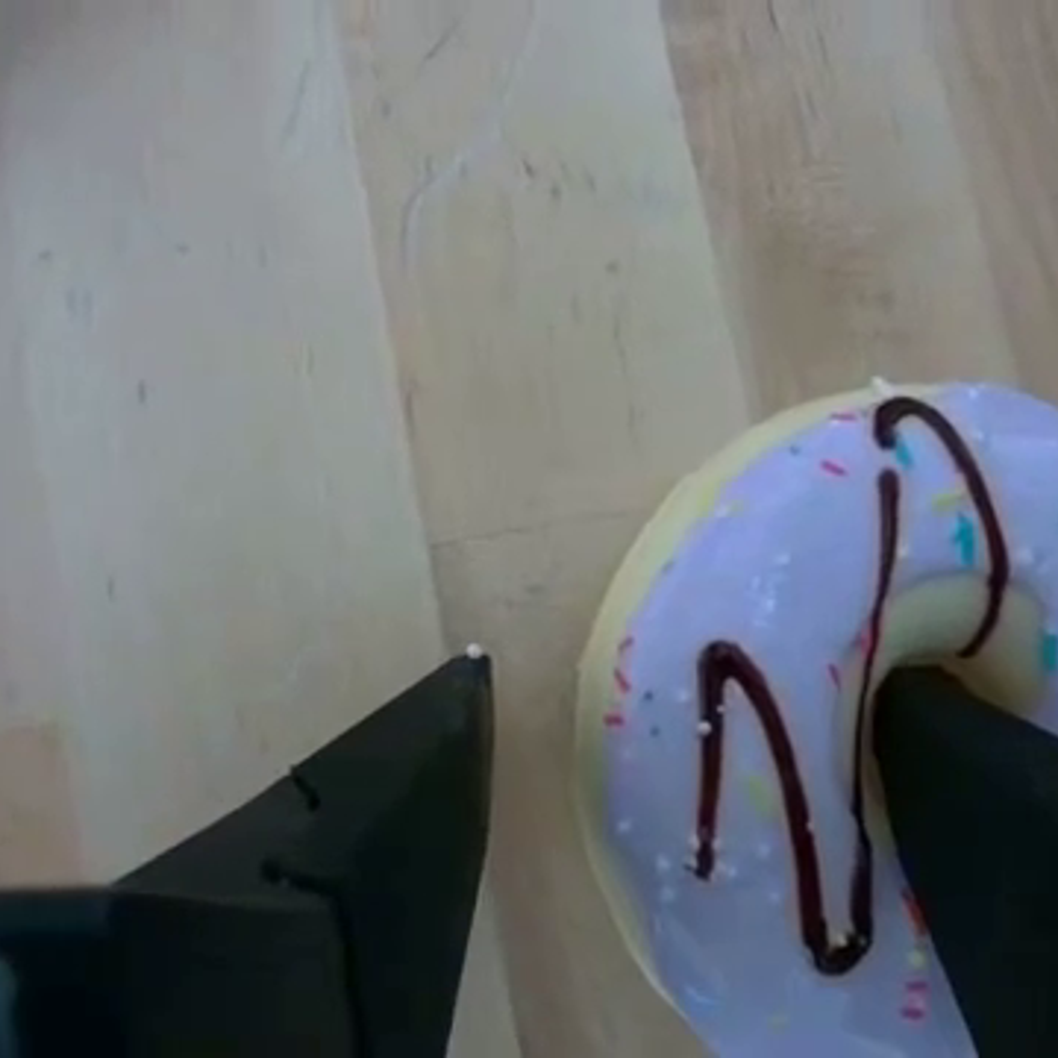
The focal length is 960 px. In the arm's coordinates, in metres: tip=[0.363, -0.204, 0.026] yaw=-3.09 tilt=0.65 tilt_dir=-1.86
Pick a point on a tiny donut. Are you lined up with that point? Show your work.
Tiny donut: pixel (927, 524)
Where the gripper would land, going straight down: (699, 703)
Offset right in the picture: about 0.018 m
Offset up in the picture: about 0.016 m
Picture right, in the arm's axes = (cos(yaw), sin(yaw)) = (cos(-3.09), sin(-3.09)) = (-0.999, -0.052)
Picture up, in the arm's axes = (-sin(yaw), cos(yaw)) = (0.052, -0.999)
Move = offset right * picture right + offset up * picture up = 0.018 * (-0.999, -0.052) + 0.016 * (0.052, -0.999) = (-0.017, -0.017) m
Goal = tip + move = (0.363, -0.204) + (-0.017, -0.017) = (0.346, -0.221) m
Distance to move = sqrt((-0.017)^2 + (-0.017)^2) = 0.024 m
Lined up (within 0.02 m)? 0.024 >= 0.02, so no
